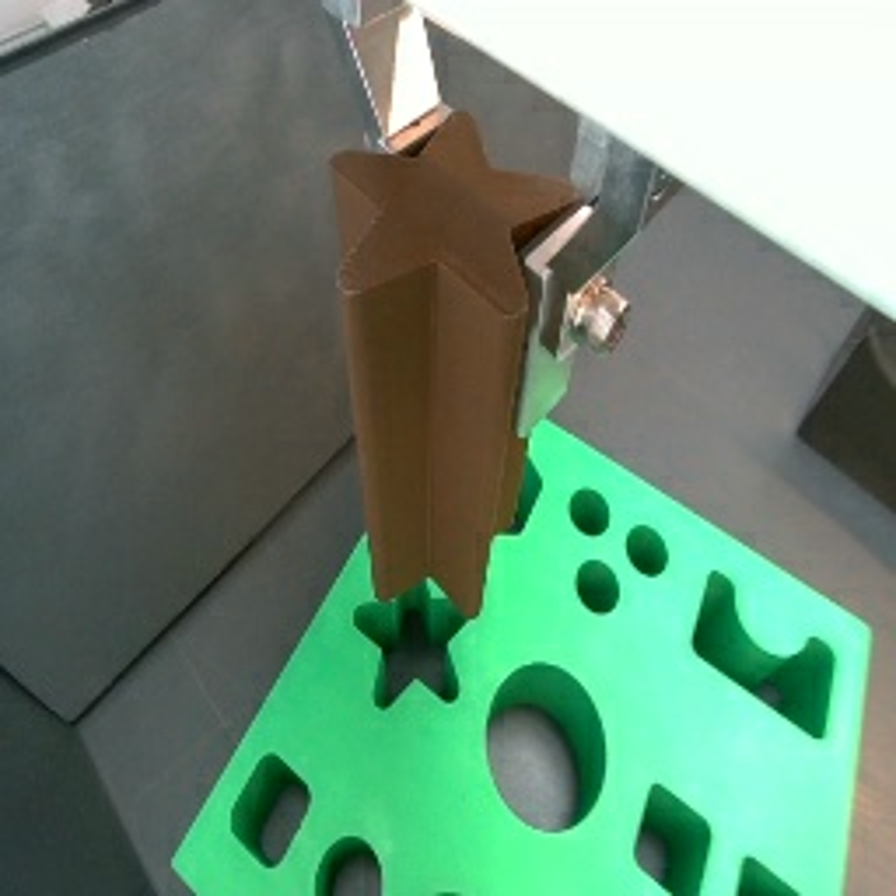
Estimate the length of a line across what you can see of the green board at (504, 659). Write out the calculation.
True span ~ 26.7 cm
Opposite edges: (292, 659), (866, 659)
Span in pixels = 866 - 292 = 574 px
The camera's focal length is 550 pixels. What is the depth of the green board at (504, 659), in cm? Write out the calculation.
Distance from the camera = focal length * true span / span in pixels = 550 * 26.7 / 574 = 25.6 cm
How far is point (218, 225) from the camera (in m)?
0.304
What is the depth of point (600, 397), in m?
0.384
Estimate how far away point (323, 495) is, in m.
0.346
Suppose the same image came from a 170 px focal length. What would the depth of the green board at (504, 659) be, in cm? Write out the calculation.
Distance from the camera = focal length * true span / span in pixels = 170 * 26.7 / 574 = 7.9 cm
